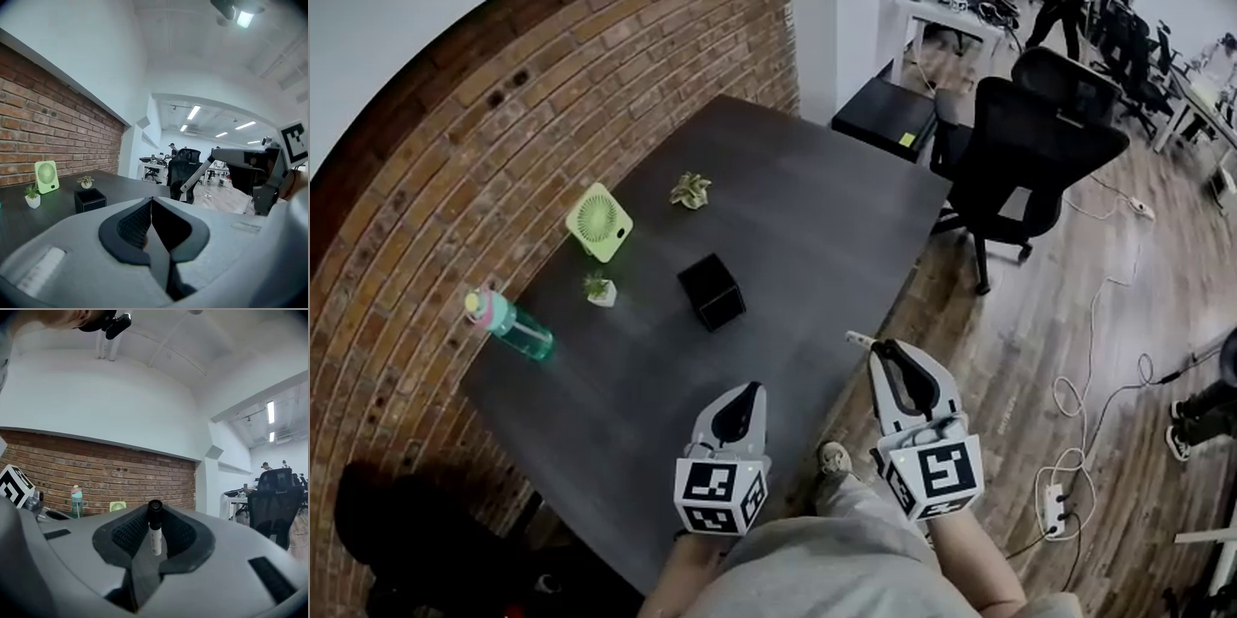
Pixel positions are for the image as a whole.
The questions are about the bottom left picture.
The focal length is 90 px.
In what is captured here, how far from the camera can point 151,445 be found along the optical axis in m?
0.937

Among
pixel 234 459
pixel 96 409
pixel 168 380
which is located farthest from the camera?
pixel 234 459

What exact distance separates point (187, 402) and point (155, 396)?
2.315ft

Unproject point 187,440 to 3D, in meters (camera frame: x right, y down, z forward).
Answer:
(0.465, -0.324, 1.199)

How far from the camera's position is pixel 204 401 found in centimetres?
135.1

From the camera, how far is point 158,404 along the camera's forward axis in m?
1.085

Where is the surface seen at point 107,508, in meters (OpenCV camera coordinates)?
(-0.445, 0.421, 0.771)

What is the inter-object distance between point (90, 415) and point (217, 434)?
68.07 inches

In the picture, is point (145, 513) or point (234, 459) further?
point (234, 459)

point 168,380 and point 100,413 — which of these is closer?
point 100,413

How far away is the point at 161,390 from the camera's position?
1.168 metres

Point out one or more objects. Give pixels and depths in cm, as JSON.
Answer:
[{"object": "marker", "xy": [156, 536], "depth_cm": 11.3}]

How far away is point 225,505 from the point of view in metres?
1.636

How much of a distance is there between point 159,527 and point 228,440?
111.30 inches

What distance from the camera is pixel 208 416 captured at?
1284mm

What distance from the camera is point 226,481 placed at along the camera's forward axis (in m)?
1.823

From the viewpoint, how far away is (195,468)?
1.371m

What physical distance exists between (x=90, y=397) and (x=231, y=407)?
1826mm
